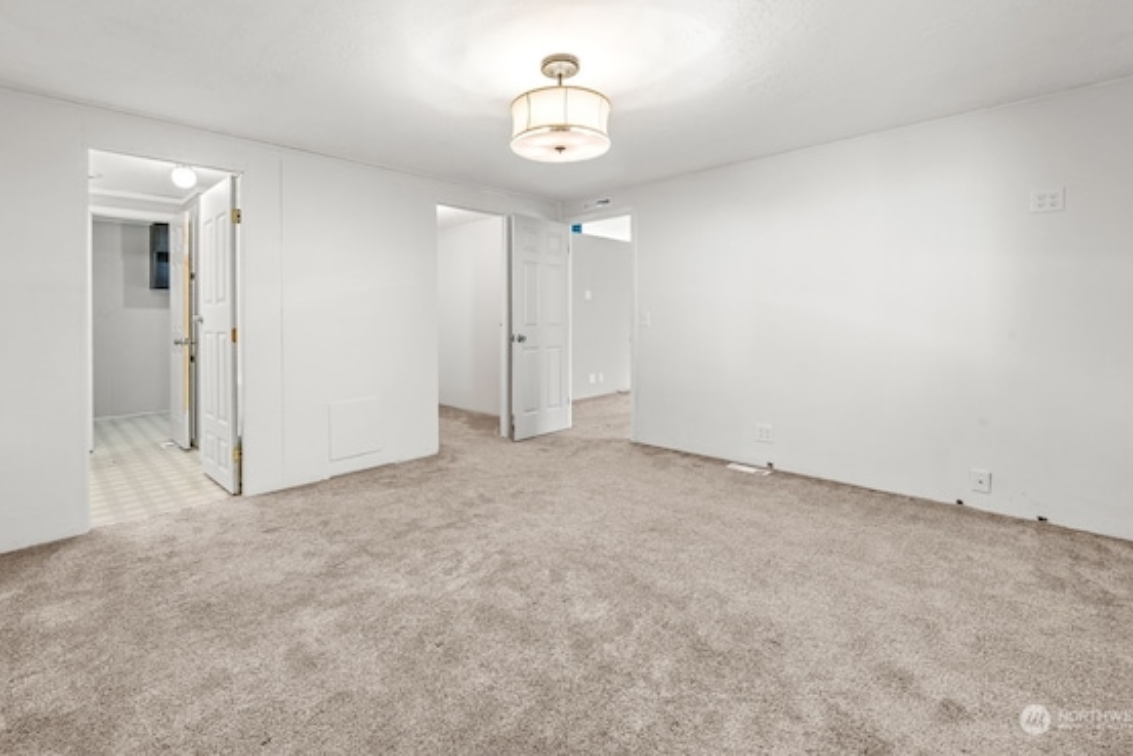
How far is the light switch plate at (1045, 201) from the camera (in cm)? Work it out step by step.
Opposite edges: (1028, 202), (1066, 199)
True size ≈ 21.4 cm
Size in the image = √((1066 − 1028)² + (202 − 199)²) = 38 px
Focal length ≈ 540 px
Depth = focal length × true size ÷ size in the image = 540 × 21.4 ÷ 38 = 304.1 cm
